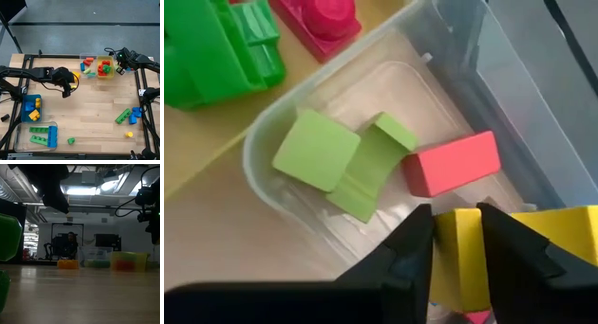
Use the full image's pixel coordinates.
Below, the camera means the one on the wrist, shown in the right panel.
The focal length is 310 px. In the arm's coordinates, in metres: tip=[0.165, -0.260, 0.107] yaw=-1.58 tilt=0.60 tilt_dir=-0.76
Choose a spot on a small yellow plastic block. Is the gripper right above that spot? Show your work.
Small yellow plastic block: pixel (578, 233)
Spot straight below the gripper: (380, 209)
Gap right in the picture: about 0.031 m
Gap up in the picture: about -0.002 m
Picture right, in the arm's axes = (cos(yaw), sin(yaw)) = (cos(-1.58), sin(-1.58)) = (-0.009, -1.000)
Picture up, in the arm's axes = (-sin(yaw), cos(yaw)) = (1.000, -0.009)
Move = gap right * picture right + gap up * picture up = 0.031 * (-0.009, -1.000) + (-0.002) * (1.000, -0.009) = (-0.002, -0.031) m
Goal = tip + move = (0.165, -0.260) + (-0.002, -0.031) = (0.163, -0.291) m
Length of the move = sqrt((-0.002)^2 + (-0.031)^2) = 0.031 m
Lined up (within 0.02 m)? 0.031 >= 0.02, so no
